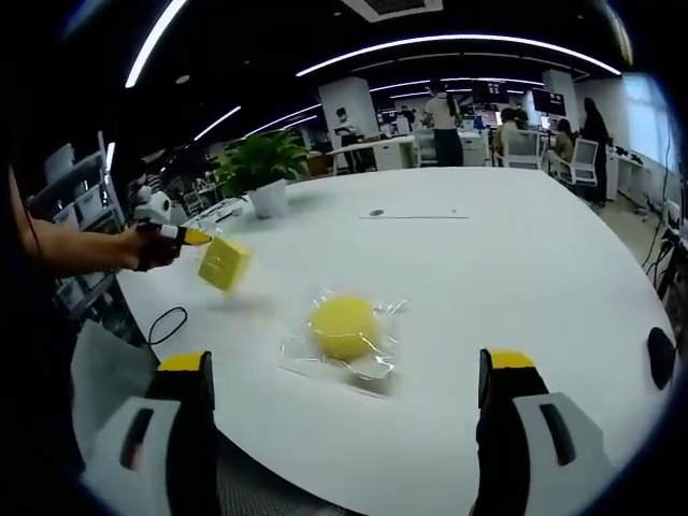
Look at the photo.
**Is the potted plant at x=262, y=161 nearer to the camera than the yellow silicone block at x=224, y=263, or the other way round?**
The yellow silicone block.

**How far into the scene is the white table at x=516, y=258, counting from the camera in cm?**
Maybe 31.9 centimeters.

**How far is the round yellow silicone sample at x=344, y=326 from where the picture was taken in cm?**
Depth: 25.1 centimeters.

